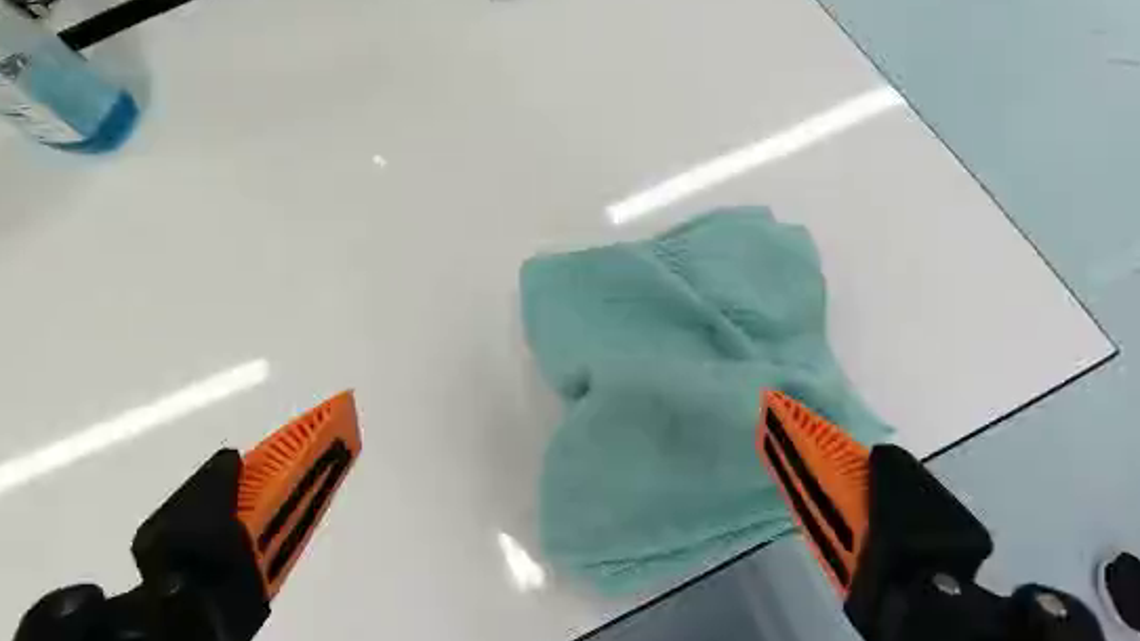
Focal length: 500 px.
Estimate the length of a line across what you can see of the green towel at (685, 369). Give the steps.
Physical size ~ 17.6 cm
Edges: (652, 239), (733, 552)
Apparent size = sqrt((733 - 652)**2 + (552 - 239)**2) = 323 px
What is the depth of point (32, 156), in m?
0.413
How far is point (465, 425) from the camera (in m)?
0.315
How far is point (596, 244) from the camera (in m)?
0.346
